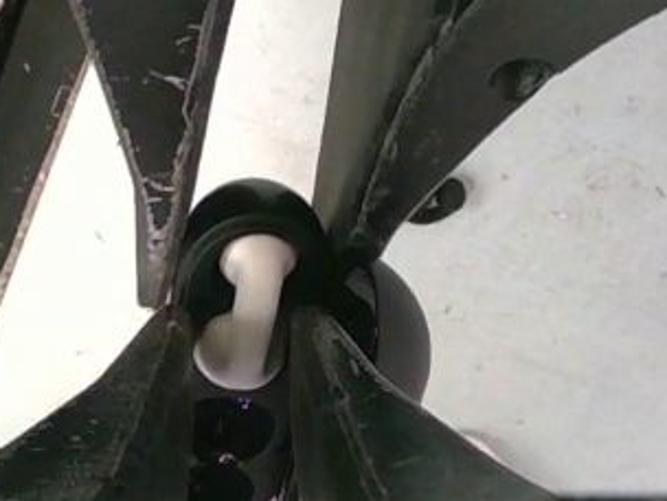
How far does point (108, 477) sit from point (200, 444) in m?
0.083

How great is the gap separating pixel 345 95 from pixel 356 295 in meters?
0.032

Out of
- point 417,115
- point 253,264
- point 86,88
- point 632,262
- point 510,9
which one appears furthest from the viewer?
point 632,262

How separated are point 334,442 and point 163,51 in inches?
1.96

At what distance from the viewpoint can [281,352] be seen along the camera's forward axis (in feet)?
0.509

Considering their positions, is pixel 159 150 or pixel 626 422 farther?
pixel 626 422

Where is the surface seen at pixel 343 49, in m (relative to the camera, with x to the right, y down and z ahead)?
(0.001, -0.035, 0.163)

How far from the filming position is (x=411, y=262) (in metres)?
0.378

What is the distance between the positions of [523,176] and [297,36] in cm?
10.4

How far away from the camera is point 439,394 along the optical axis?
0.412 meters

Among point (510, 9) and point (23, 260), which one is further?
point (23, 260)

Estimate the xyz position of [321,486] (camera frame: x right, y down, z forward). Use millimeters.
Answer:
(-2, 31, 127)

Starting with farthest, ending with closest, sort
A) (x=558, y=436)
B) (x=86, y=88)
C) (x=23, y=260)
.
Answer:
(x=558, y=436) → (x=23, y=260) → (x=86, y=88)

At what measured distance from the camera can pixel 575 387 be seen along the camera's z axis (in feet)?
1.376

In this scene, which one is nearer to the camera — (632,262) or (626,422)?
(632,262)

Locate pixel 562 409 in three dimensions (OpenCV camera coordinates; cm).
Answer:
(9.8, 6.9, 42.5)

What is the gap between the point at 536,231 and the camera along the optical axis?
379 millimetres

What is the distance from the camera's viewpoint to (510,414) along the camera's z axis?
422 mm

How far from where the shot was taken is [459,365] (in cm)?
40.6

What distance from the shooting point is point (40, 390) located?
0.385 m

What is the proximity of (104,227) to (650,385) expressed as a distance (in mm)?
243

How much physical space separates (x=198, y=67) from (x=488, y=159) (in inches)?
10.16

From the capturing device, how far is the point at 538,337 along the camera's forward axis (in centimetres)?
40.4
